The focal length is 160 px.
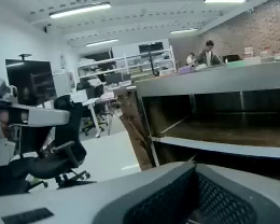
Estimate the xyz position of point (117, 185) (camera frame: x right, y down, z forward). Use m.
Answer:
(-0.013, 0.039, 0.088)

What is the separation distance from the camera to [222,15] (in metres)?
3.815

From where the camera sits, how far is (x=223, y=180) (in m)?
0.080

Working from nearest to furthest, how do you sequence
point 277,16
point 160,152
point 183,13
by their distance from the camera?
point 160,152 < point 277,16 < point 183,13

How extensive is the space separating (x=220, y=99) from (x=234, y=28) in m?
4.508

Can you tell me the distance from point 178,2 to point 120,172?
376.8 centimetres

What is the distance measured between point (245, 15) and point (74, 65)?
206.62 inches

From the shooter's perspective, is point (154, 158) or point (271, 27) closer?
point (154, 158)

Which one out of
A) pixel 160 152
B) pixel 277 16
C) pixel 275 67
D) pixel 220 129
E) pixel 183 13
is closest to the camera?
pixel 275 67

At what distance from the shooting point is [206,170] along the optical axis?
0.095m

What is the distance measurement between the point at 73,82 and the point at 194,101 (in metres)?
3.833

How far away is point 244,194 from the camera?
0.208 ft

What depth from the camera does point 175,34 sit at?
4.435 metres

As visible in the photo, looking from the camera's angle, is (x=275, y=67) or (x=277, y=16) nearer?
(x=275, y=67)

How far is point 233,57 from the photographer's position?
226.0 centimetres

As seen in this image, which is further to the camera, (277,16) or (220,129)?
(277,16)

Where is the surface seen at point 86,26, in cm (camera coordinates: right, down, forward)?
(-159.1, -225.3, 428.6)

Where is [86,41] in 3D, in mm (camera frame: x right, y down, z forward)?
(-1620, -1937, 4594)

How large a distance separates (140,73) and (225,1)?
299.1cm

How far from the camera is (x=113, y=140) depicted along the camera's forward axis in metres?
3.113

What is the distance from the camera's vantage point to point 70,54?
188.37 inches

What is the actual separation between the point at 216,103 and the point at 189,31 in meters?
4.303

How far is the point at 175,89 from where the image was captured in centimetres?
62.1
